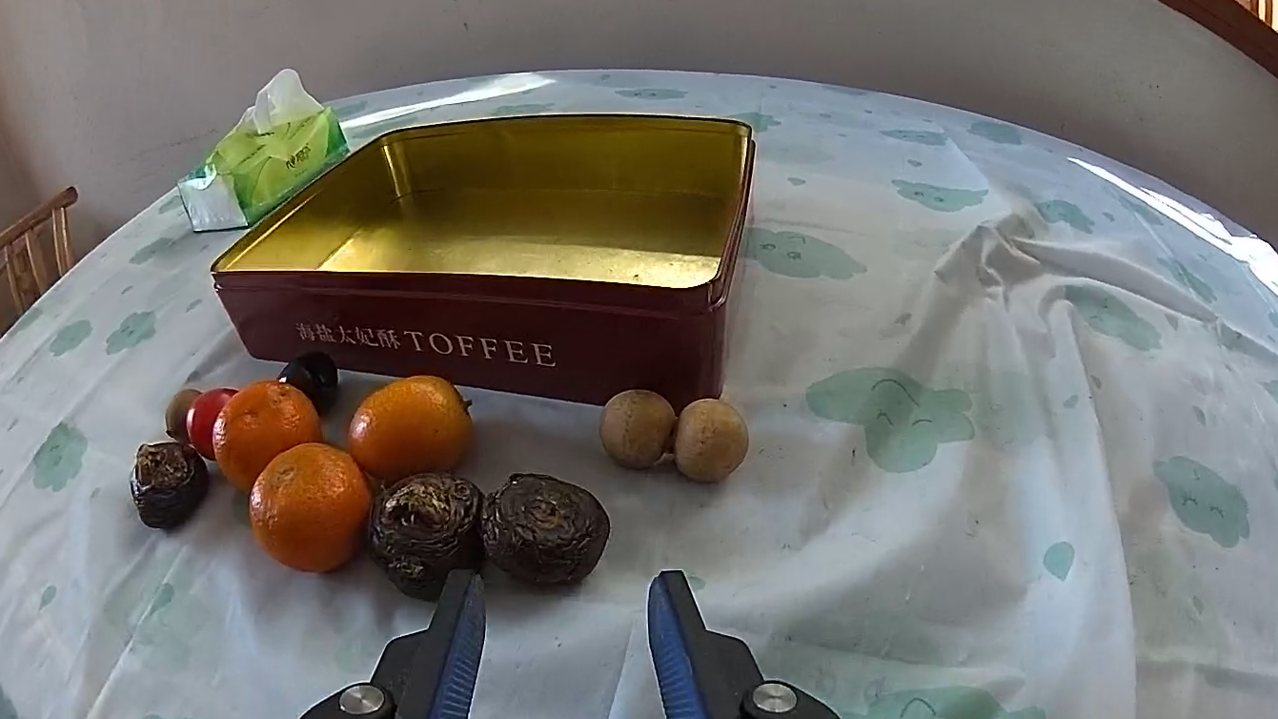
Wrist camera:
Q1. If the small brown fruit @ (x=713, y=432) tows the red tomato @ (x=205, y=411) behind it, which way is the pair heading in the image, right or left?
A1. right

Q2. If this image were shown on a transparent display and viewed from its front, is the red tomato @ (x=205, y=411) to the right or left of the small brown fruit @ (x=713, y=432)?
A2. left

